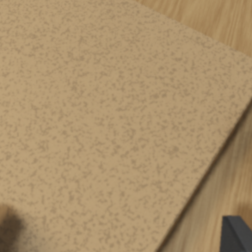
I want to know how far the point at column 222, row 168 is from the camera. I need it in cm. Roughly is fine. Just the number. 18
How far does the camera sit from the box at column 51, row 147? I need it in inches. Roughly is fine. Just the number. 7
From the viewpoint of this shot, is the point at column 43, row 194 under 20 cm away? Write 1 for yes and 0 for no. 1
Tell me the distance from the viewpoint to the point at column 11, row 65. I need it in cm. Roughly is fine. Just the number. 19
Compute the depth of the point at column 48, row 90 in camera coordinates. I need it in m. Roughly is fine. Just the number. 0.18
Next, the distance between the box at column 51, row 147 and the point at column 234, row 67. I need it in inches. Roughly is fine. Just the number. 4
